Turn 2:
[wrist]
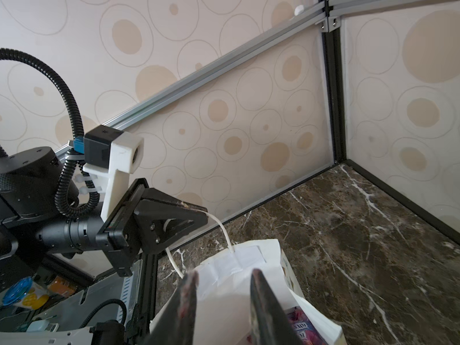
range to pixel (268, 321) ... 0.07 m
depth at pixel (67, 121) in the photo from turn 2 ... 0.45 m
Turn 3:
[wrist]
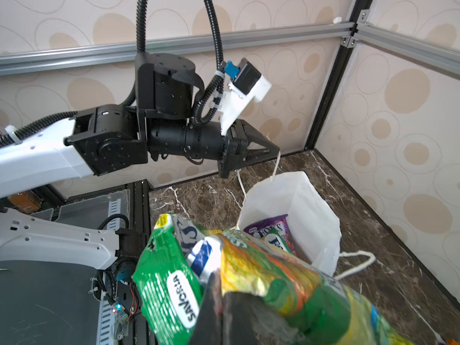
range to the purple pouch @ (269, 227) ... 0.49 m
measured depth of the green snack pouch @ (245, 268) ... 0.09 m
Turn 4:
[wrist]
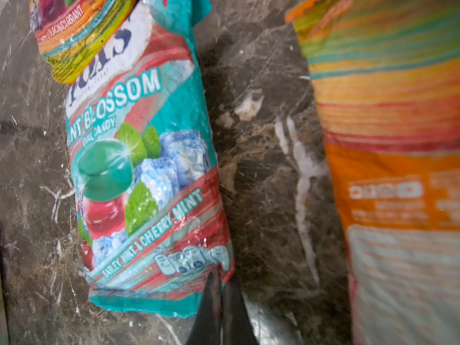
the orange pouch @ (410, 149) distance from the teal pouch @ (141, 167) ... 0.09 m
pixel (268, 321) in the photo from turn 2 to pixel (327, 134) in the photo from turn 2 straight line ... 0.70 m
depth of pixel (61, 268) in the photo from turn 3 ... 0.52 m
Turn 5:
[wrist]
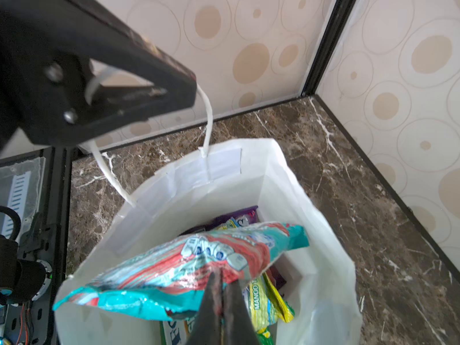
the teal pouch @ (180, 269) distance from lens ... 0.09 m
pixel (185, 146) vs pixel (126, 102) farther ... pixel (185, 146)
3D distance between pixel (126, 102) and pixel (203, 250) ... 0.09 m
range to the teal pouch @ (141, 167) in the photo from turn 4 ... 0.09 m
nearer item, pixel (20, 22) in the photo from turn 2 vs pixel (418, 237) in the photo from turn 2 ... pixel (20, 22) in the photo from turn 2
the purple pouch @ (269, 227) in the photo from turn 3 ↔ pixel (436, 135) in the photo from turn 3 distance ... 0.46 m
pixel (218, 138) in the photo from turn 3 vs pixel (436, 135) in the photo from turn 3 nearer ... pixel (218, 138) in the photo from turn 3
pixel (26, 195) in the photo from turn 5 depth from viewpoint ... 0.43 m
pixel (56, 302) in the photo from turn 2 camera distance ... 0.71 m
